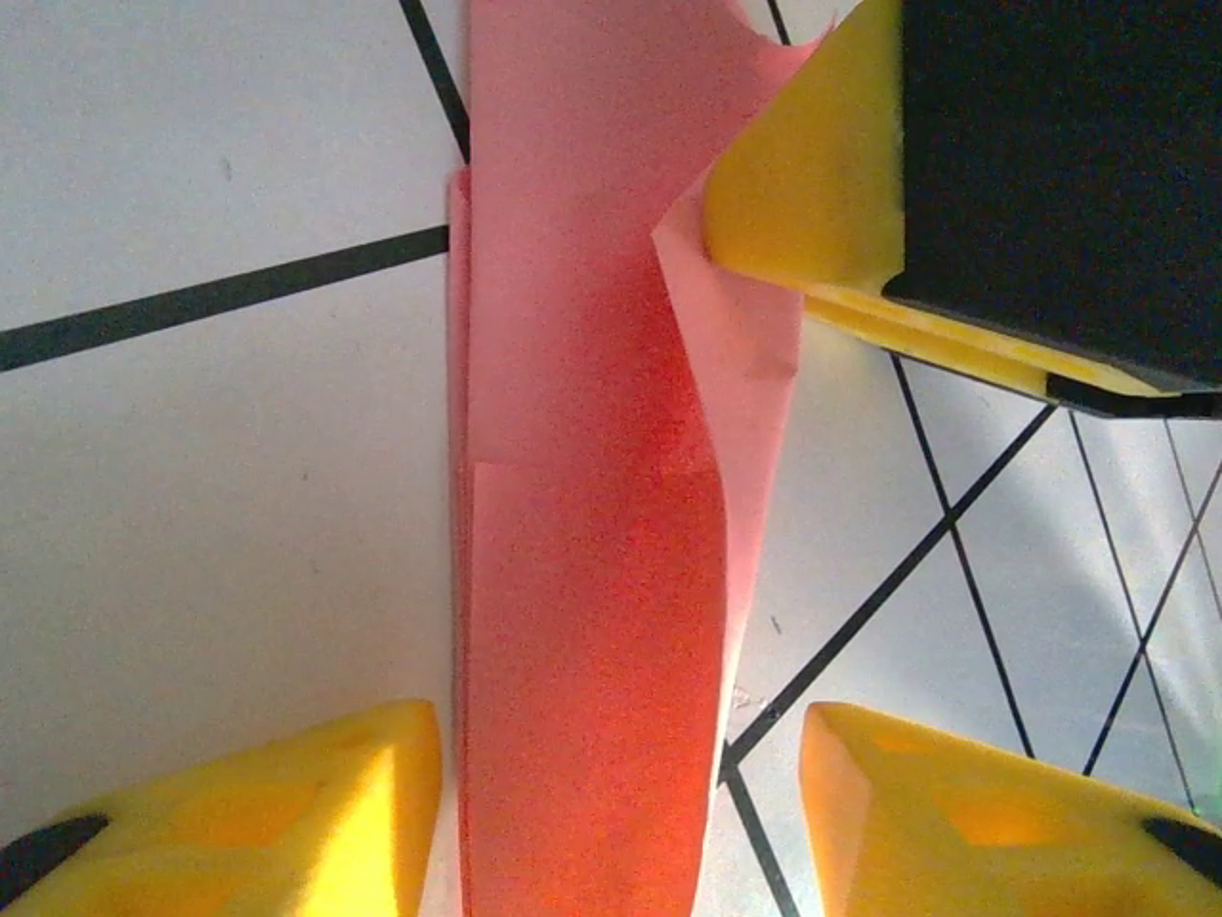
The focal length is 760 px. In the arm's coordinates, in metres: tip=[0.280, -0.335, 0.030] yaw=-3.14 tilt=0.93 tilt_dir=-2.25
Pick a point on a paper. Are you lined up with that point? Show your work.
Paper: pixel (621, 367)
Where the gripper would land, going straight down: (525, 721)
Offset right in the picture: about 0.016 m
Offset up in the picture: about 0.057 m
Picture right, in the arm's axes = (cos(yaw), sin(yaw)) = (cos(-3.14), sin(-3.14)) = (-1.000, -0.002)
Picture up, in the arm's axes = (-sin(yaw), cos(yaw)) = (0.002, -1.000)
Move = offset right * picture right + offset up * picture up = 0.016 * (-1.000, -0.002) + 0.057 * (0.002, -1.000) = (-0.016, -0.057) m
Target = tip + move = (0.280, -0.335) + (-0.016, -0.057) = (0.264, -0.392) m
Distance to move = sqrt((-0.016)^2 + (-0.057)^2) = 0.059 m
Lined up (within 0.02 m)? 0.059 >= 0.02, so no
